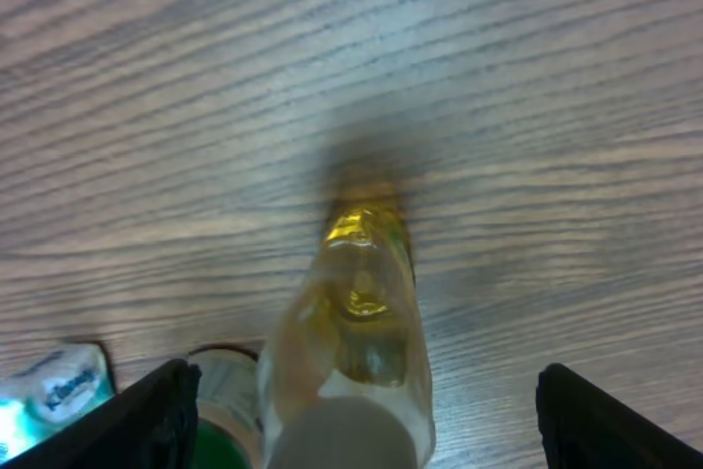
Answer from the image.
Q1. For alignment with the teal packet located at (x=39, y=400), how should the TCP move sideways and vertically in the tool frame in mm? Reply in plain English.
A1. Getting the TCP in line with the teal packet located at (x=39, y=400) takes 154 millimeters left and 83 millimeters down.

Q2. what's the forward distance to the teal packet located at (x=39, y=400) from the fingertips along the tool axis
(in mm) Reply in plain English.
A2. To be level with the teal packet located at (x=39, y=400), the gripper must still advance 72 millimeters.

